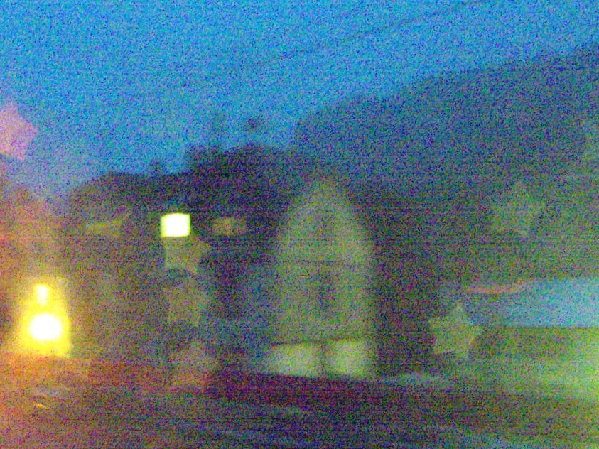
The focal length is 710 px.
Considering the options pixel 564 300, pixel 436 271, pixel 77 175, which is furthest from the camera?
pixel 564 300

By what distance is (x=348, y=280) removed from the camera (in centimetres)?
3222

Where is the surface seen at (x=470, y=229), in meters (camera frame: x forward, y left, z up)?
(35.36, -8.12, -0.29)

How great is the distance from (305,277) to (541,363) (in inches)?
763

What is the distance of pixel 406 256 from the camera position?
1359 inches

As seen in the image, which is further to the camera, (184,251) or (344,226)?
(344,226)

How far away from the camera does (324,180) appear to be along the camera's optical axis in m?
30.9

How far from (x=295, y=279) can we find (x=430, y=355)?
9.15 metres

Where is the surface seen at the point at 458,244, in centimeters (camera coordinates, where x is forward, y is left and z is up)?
(3773, -809, -104)

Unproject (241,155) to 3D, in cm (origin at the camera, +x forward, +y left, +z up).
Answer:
(2981, 247, 277)

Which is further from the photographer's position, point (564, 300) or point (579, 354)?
point (564, 300)

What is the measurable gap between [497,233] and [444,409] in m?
20.1

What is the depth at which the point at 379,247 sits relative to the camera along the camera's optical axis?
113 ft

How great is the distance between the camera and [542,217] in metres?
35.6

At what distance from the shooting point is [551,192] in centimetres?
3506

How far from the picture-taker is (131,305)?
109 ft

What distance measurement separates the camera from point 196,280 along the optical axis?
30057 mm

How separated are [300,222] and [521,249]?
11805 millimetres

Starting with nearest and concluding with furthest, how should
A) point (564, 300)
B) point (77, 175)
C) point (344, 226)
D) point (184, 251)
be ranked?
point (77, 175), point (184, 251), point (344, 226), point (564, 300)

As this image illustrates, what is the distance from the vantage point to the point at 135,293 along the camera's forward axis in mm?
32925

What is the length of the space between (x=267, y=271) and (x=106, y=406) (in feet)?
26.4

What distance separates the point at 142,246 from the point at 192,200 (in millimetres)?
3166

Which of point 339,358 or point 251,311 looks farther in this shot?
point 339,358
